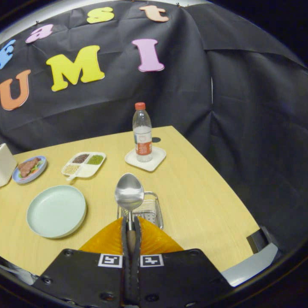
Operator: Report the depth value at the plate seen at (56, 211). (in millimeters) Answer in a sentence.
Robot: In camera coordinates, the plate seen at (56, 211) has a depth of 284 mm.
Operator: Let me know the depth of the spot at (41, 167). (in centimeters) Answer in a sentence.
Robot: Relative to the camera, the spot at (41, 167) sits at a depth of 43.9 cm.
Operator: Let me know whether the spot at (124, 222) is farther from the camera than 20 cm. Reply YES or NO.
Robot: NO.
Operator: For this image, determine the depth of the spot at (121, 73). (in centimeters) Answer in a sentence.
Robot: Along the camera's viewing axis, the spot at (121, 73) is 68.8 cm out.
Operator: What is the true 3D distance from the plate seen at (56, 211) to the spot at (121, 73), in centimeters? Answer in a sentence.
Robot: Measured point to point, the plate seen at (56, 211) and the spot at (121, 73) are 86.5 cm apart.
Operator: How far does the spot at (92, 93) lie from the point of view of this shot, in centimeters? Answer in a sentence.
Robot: From the viewpoint of this photo, the spot at (92, 93) is 70.7 cm away.
